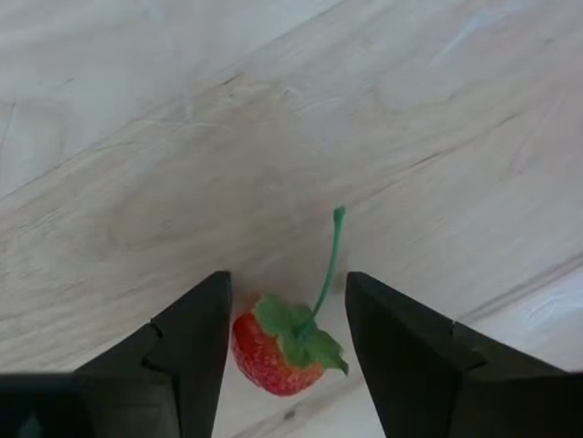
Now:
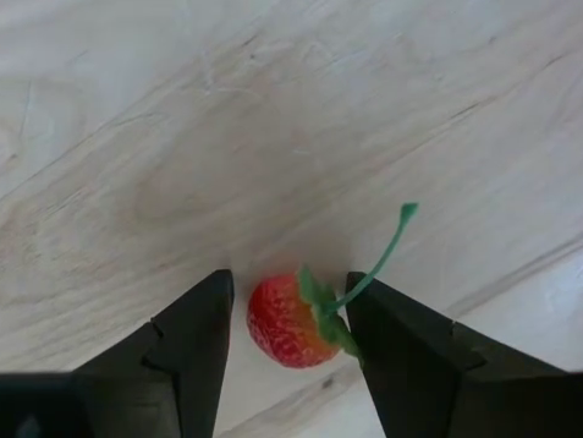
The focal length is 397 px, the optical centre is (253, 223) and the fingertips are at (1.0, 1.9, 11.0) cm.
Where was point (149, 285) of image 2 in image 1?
[118, 308]
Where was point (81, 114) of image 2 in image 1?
[61, 138]
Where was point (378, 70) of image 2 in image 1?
[348, 116]
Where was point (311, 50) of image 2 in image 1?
[286, 94]
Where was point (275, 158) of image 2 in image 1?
[249, 191]
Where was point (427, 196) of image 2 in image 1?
[392, 234]
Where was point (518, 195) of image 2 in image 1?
[476, 238]
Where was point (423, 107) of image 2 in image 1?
[389, 153]
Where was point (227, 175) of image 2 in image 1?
[202, 205]
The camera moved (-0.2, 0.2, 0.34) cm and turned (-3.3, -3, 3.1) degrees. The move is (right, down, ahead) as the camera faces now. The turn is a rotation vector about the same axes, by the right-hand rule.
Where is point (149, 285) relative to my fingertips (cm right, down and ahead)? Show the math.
Same point in image 1: (118, 308)
Lens distortion: small
Corrected for the turn = (118, 308) rotated by (3.3, 3, -3.1) degrees = (146, 290)
Disparity in y = 290 − 285 = 5 px, too small to triangulate
Depth by eye ≈ 10.9 cm
Right of the camera = (x − centre x) × depth ÷ focal length = (149 − 253) × 10.9 ÷ 397 = -2.9 cm
Down from the camera = (y − centre y) × depth ÷ focal length = (285 − 223) × 10.9 ÷ 397 = 1.7 cm
Offset = (right, down, depth) − fingertips = (-2.9, 1.7, 10.9) − (1.0, 1.9, 11.0) = (-3.9, -0.2, -0.1) cm
Between the fingers? maybe
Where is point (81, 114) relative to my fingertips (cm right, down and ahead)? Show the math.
Same point in image 1: (61, 138)
Lens distortion: small
Corrected for the turn = (61, 138) rotated by (3.3, 3, -3.1) degrees = (79, 126)
Disparity in y = 126 − 114 = 12 px
Pixels from centre = 126 − 223 = -97 px
Depth = (focal length × move down − pixels from centre × move ahead) ÷ disparity = (397 × 0.2 − (-97) × 0.34) ÷ 12 = (79.4 − (-32.98)) ÷ 12 = 112.38 ÷ 12 = 9.4 cm
Right of the camera = (x − centre x) × depth ÷ focal length = (81 − 253) × 9.4 ÷ 397 = -4.1 cm
Down from the camera = (y − centre y) × depth ÷ focal length = (114 − 223) × 9.4 ÷ 397 = -2.6 cm
Offset = (right, down, depth) − fingertips = (-4.1, -2.6, 9.4) − (1.0, 1.9, 11.0) = (-5.1, -4.5, -1.6) cm
Between the fingers? no
